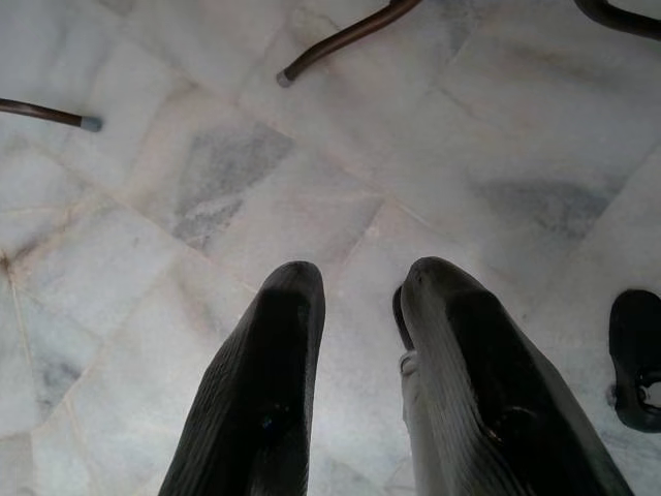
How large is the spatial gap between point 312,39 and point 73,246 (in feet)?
1.85

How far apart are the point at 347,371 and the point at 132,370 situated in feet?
1.24

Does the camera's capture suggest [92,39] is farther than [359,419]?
Yes

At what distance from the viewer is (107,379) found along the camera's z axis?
0.74m

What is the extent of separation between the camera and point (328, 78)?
697mm

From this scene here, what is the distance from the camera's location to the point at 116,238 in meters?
0.75

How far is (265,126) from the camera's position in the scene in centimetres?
71.1

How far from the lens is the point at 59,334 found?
758 mm

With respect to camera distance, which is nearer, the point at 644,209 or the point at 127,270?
the point at 644,209

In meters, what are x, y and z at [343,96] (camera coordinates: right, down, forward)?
(0.016, -0.250, 0.690)

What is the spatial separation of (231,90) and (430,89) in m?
0.34

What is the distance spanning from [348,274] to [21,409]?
2.130 ft

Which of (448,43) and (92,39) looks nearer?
(448,43)

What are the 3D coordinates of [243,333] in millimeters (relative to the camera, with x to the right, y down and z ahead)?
(-15, 14, 69)

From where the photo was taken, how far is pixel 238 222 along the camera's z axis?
0.71 metres

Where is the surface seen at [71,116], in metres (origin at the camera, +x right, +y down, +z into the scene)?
(-0.472, -0.239, 0.753)

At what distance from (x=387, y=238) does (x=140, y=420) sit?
1.723ft

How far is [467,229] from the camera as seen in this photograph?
644 mm

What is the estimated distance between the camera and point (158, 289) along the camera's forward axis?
0.73m

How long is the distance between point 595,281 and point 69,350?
879 mm

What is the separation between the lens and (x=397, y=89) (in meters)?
0.67
